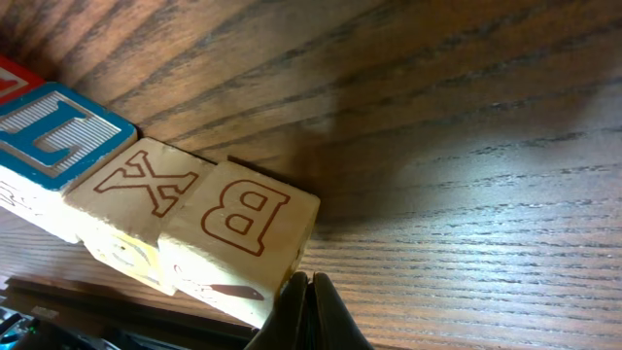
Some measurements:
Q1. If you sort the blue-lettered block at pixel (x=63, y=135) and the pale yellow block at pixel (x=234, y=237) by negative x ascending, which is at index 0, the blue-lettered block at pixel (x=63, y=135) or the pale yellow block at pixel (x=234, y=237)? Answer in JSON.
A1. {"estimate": "the pale yellow block"}

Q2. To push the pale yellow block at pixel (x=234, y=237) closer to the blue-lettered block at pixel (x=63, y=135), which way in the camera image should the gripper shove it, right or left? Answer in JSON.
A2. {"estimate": "left"}

